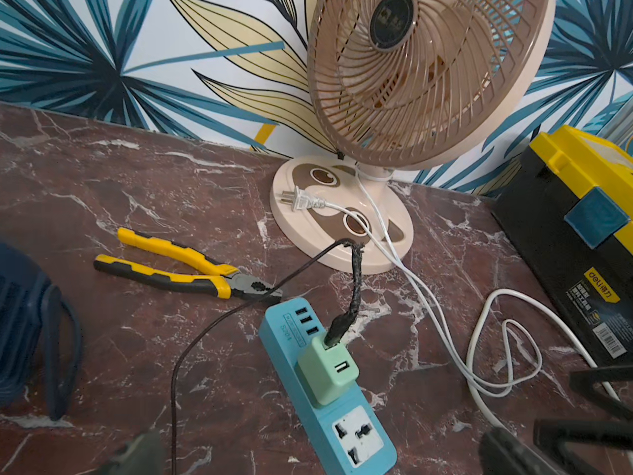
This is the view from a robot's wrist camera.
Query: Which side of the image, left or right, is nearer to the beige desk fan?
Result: right
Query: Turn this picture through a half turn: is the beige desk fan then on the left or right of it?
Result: left
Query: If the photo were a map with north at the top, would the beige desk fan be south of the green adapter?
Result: no
